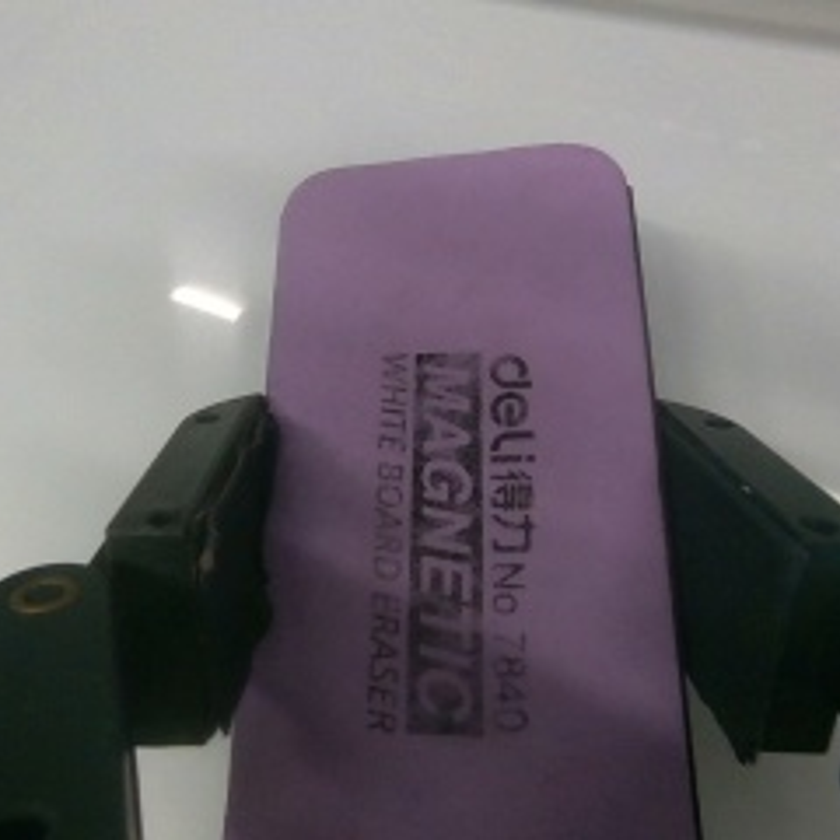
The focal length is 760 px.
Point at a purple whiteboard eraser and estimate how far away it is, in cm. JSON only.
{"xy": [463, 712], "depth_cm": 7.7}
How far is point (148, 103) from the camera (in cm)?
16.4
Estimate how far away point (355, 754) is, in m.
0.078
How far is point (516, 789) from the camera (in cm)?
7.4
